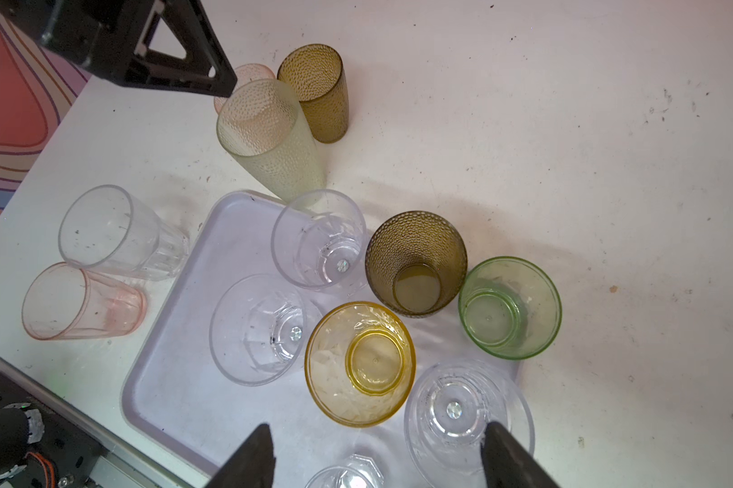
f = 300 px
Q1. If the pale pink faceted tumbler at 100,310 stays put and the low bright green tumbler at 509,304 is nudged so they separate, which way is the low bright green tumbler at 509,304 nudged, right or left, as the camera sees it?
A1. right

Q2. If you flipped this picture across its vertical axis, on which side of the pale pink faceted tumbler at 100,310 would the low bright green tumbler at 509,304 be: right or left?
A2. left

